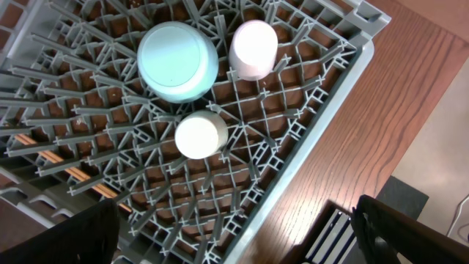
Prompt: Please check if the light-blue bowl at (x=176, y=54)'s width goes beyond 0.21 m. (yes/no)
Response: No

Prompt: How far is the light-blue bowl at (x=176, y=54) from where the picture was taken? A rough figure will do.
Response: ~0.32 m

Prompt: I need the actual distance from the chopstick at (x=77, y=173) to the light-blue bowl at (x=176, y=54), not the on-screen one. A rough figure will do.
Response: ~0.28 m

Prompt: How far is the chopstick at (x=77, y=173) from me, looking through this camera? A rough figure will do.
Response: ~0.41 m

